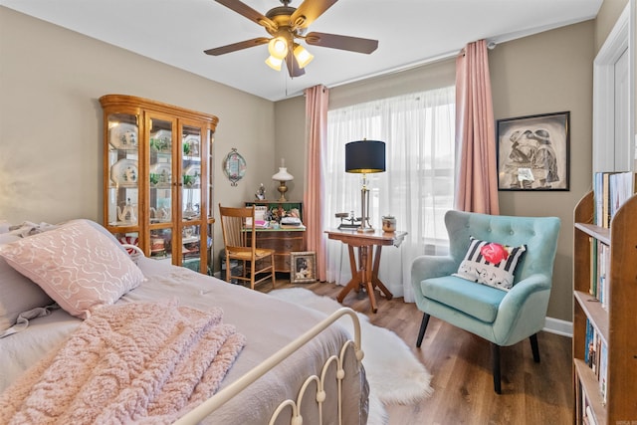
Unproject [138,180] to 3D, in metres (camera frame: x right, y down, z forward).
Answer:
(-1.62, -0.29, 2.55)

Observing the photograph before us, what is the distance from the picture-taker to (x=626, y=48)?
5.86 ft

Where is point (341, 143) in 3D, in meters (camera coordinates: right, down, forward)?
(0.29, -0.86, 3.54)

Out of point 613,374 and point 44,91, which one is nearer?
point 613,374

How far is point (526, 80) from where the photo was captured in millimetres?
2436

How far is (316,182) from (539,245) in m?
2.36

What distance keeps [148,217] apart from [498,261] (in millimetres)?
2924

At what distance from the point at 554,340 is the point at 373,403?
1.71 m

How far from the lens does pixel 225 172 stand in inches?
143

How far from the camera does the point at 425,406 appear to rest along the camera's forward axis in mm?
1542

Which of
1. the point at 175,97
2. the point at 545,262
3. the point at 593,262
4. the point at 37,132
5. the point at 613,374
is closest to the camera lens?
the point at 613,374

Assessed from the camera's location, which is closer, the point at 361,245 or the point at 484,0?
the point at 484,0

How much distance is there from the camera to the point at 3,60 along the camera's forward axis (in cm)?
208

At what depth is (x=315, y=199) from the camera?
364cm

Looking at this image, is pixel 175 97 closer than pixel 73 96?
No

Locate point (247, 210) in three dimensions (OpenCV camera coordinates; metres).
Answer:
(-0.75, -0.02, 3.00)

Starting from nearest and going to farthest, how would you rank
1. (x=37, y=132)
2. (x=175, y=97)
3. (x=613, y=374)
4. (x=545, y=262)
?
(x=613, y=374) < (x=545, y=262) < (x=37, y=132) < (x=175, y=97)

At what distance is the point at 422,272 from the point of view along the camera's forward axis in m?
2.22

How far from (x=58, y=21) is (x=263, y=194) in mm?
2486

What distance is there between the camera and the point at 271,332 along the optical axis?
0.99m

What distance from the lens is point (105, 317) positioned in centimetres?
94

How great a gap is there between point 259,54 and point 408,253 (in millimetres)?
2536

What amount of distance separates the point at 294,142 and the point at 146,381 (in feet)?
12.0
